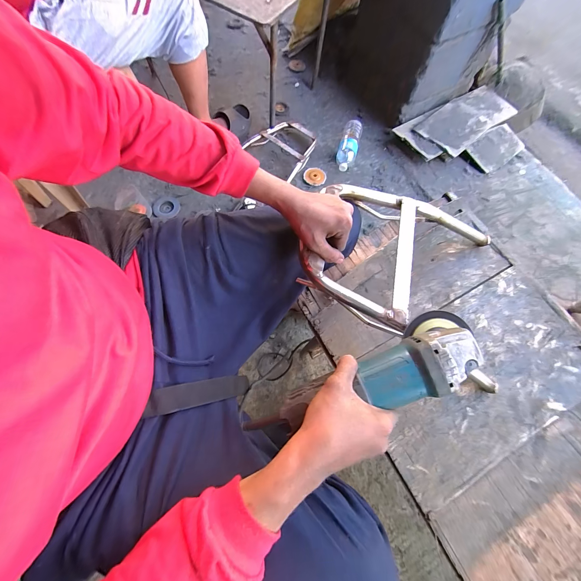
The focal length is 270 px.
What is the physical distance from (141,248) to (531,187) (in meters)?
1.418

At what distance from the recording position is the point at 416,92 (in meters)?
1.032

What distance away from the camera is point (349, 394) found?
281 mm

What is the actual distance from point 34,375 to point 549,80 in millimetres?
2358

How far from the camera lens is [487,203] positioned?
3.408ft

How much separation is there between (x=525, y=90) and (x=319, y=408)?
167.0cm

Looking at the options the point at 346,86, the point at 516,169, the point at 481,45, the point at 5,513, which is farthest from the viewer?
the point at 346,86

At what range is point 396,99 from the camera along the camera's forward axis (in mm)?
1303

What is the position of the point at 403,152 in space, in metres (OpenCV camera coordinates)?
(0.481, -0.585, 1.126)

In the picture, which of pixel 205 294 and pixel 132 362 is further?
pixel 205 294

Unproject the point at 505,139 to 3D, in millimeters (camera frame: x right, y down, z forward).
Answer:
(902, -636, 1115)

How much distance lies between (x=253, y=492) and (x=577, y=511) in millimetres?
490

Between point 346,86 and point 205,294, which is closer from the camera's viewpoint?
point 205,294

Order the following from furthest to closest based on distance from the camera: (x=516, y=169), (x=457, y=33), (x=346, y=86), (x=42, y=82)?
(x=346, y=86) → (x=516, y=169) → (x=457, y=33) → (x=42, y=82)

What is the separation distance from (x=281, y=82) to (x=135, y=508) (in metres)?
1.625

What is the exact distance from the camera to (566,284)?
92.5cm

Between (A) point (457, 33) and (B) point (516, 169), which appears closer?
(A) point (457, 33)

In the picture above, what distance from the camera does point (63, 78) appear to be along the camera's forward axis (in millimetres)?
217

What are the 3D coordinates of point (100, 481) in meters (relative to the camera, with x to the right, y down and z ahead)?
(-0.204, 0.206, 0.286)

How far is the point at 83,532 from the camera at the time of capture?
0.273m

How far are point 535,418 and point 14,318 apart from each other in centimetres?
66.2

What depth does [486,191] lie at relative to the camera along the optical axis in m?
1.064

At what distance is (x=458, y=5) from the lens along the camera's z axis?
2.602 feet
